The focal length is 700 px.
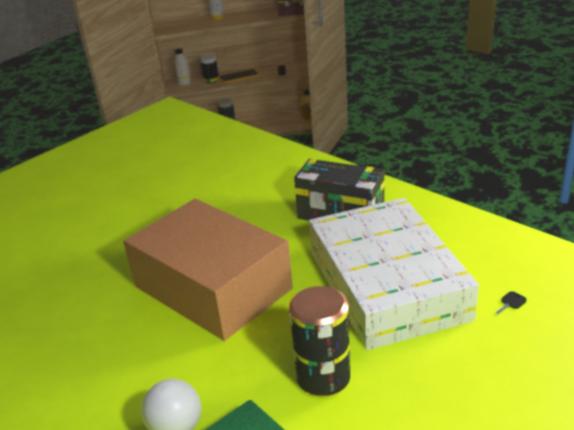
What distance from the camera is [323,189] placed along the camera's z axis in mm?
1081

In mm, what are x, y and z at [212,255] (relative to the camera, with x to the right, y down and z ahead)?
(-100, 55, 924)

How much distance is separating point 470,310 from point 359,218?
8.47 inches

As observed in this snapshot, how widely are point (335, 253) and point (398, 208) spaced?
0.142m

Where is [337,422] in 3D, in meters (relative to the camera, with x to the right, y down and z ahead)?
(0.057, 0.237, 0.780)

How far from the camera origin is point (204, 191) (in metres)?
1.234

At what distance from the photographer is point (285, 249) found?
37.07 inches

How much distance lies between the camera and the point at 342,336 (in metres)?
0.770

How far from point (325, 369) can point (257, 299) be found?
0.180 metres

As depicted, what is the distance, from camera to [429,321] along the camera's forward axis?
0.877 metres

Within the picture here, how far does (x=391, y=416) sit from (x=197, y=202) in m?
0.439

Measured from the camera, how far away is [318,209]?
3.629 feet

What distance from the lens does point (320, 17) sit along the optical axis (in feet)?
7.649

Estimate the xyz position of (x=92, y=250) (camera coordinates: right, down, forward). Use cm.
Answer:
(-31.1, 5.7, 110.7)

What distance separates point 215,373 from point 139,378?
0.095 meters

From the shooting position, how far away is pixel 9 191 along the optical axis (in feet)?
4.236

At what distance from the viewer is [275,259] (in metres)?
0.932
